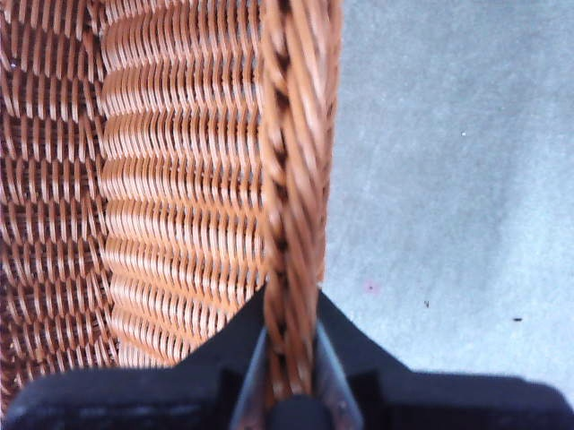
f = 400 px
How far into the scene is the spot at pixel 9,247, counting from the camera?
0.230m
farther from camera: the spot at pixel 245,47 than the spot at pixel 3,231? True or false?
false
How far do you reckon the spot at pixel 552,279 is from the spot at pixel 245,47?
0.225m
